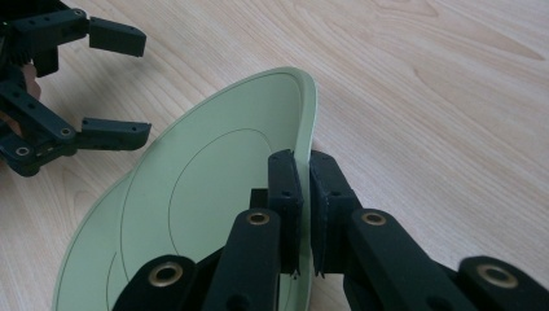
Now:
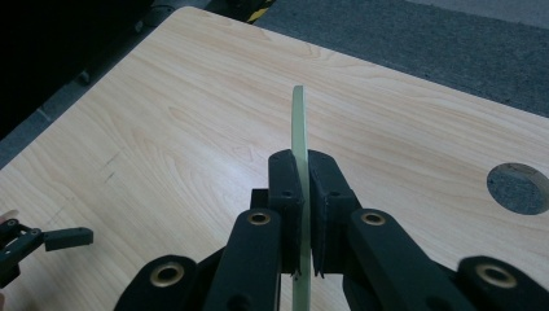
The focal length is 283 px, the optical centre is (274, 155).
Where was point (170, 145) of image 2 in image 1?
out of view
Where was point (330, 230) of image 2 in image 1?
on the gripper
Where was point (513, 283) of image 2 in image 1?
on the gripper
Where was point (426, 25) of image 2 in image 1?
out of view
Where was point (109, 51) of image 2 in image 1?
out of view
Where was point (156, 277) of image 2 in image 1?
on the gripper
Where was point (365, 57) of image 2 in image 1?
out of view
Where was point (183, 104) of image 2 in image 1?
out of view
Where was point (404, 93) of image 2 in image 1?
out of view
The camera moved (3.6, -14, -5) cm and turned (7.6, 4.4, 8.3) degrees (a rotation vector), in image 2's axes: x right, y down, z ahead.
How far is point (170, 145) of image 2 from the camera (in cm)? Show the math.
Match in image 1: out of view, so can't triangulate
Estimated depth ≈ 35.5 cm
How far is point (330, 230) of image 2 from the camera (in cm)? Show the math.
Match in image 1: it moves with the camera, so can't triangulate
Estimated depth ≈ 7.8 cm
